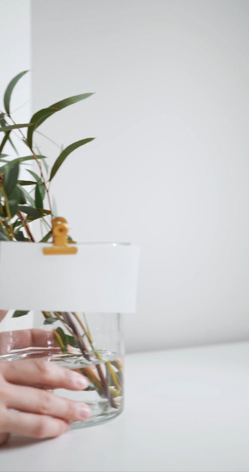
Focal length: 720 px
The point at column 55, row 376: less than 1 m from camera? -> Yes.
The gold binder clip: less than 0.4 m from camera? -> No.
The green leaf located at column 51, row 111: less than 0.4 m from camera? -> No.
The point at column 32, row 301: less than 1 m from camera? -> Yes.
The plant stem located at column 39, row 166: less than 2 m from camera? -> Yes.
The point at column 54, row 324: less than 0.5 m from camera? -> No.
